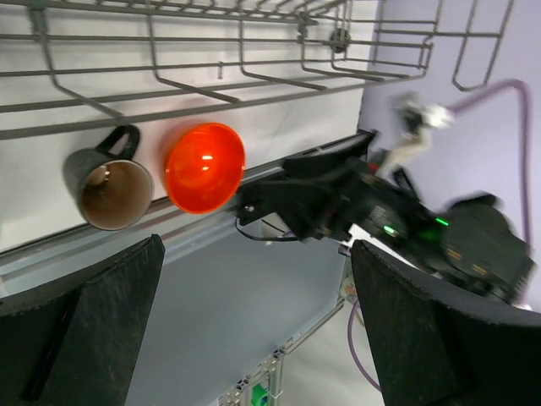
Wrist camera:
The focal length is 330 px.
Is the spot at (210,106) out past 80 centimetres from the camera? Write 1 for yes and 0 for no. 0
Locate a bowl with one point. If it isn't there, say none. (204,166)
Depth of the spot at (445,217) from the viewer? 25.6 centimetres
